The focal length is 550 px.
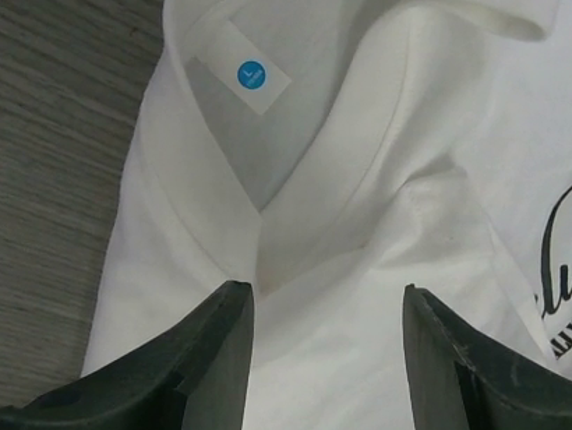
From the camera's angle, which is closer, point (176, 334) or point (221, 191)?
point (176, 334)

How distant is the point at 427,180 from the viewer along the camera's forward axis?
0.609 ft

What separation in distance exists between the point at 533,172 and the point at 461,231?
0.130 feet

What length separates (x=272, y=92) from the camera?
176 mm

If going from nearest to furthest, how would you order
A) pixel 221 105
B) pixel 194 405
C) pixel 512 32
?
pixel 194 405, pixel 512 32, pixel 221 105

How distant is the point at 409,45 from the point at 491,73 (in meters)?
0.03

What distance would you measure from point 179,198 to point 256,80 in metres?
0.04

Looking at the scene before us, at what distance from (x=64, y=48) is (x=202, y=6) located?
4.1cm

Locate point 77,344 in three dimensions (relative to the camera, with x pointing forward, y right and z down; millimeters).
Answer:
(186, -68, 43)

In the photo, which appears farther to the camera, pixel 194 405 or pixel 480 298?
pixel 480 298

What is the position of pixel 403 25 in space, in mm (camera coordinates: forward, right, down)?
(177, 38, -62)

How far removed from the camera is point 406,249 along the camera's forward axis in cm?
18.4

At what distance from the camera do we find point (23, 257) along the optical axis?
0.577 feet

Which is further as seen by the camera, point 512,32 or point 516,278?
point 516,278

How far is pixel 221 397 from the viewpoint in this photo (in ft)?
0.35

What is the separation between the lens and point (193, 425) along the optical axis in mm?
87

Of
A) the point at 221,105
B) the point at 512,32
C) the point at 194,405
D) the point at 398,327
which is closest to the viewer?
the point at 194,405

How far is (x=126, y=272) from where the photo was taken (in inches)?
6.85

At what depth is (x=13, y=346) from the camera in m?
0.18

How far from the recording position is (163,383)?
0.08 m

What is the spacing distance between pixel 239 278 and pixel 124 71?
2.78 inches

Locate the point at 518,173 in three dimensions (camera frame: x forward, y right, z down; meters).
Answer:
(0.200, 0.088, -0.016)

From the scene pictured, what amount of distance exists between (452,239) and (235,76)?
92 mm
